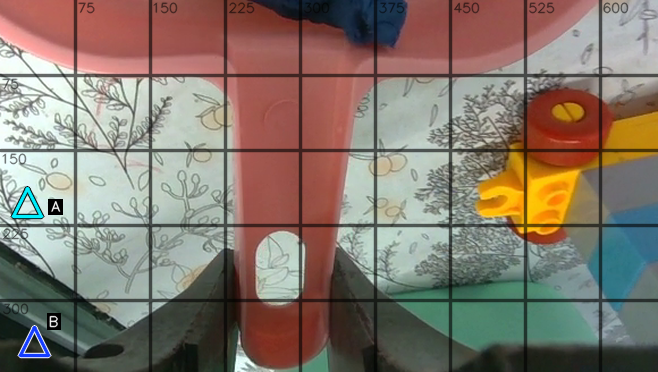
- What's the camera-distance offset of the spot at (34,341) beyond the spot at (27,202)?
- 0.066 meters
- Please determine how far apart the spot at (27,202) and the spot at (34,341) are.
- 0.109 meters
